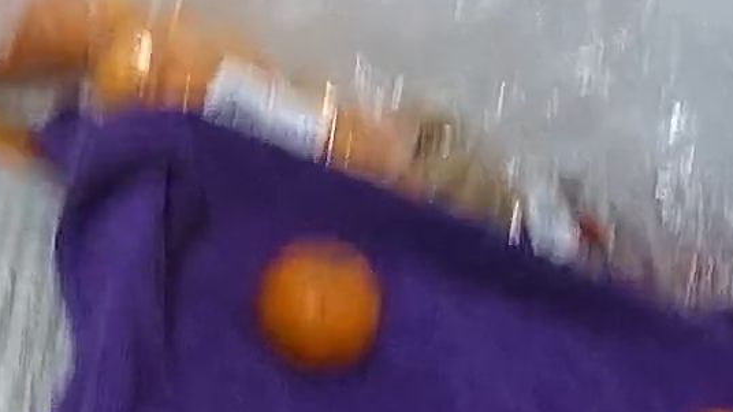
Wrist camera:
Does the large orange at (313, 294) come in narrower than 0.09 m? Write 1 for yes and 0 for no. 1
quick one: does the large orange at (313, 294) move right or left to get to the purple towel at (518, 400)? right
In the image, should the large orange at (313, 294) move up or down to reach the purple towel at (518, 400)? down
